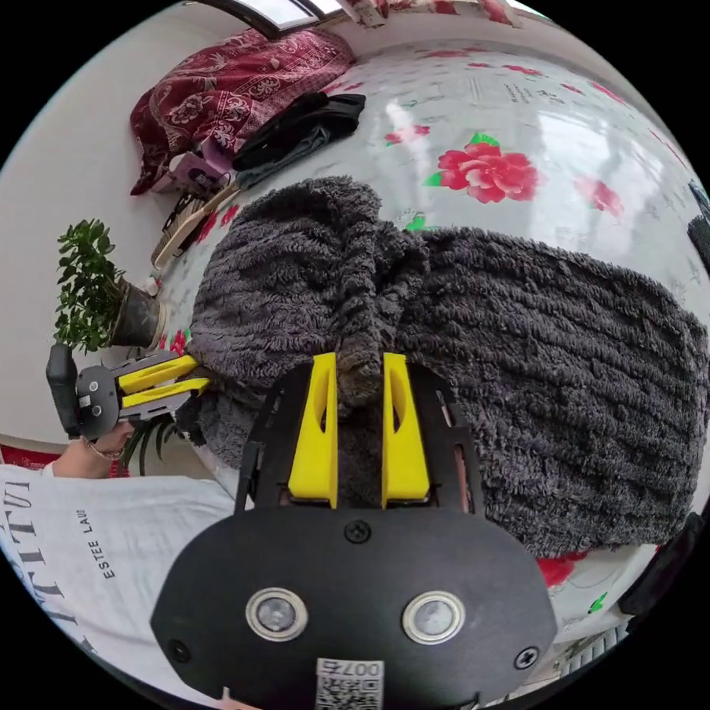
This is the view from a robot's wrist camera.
When the point at (493, 222) and the point at (438, 194) are compared by distance to the camera, the closer is the point at (493, 222).
The distance from the camera to the point at (418, 333) is 175 mm.
Measured from the camera, the closer of the point at (540, 301) and the point at (436, 474) is the point at (436, 474).
